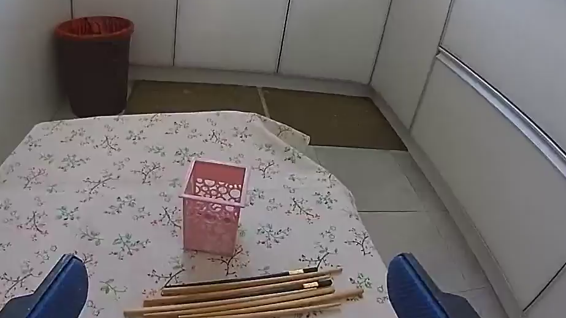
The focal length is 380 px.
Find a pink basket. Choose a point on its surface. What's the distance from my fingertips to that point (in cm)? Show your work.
Where the fingertips would meet: pixel (240, 254), depth ≈ 13.1 cm
Pink basket: pixel (217, 223), depth ≈ 46.1 cm
Forward = object depth - fingertip depth = 46.1 - 13.1 = 33.0 cm
Right of the fingertips ≈ -2.8 cm
Down from the fingertips ≈ 4.9 cm
Distance = √(forward² + right² + down²) = √(33.0² + (-2.8)² + 4.9²) = 33.5 cm
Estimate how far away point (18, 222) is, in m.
0.49
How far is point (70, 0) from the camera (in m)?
1.22
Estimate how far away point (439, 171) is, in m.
1.03
